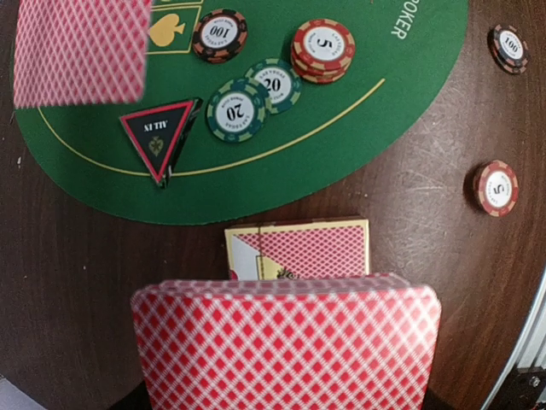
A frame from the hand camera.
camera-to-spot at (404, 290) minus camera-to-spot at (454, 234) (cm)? Approximately -13.6 cm
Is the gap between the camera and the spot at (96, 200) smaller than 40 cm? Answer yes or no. Yes
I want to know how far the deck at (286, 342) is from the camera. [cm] Approximately 5.1 cm
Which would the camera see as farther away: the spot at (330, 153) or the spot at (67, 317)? The spot at (67, 317)
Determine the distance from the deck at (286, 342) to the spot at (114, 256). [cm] Approximately 21.4 cm
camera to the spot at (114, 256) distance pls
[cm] Approximately 21.2 cm
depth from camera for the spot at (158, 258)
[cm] Approximately 20.8 cm
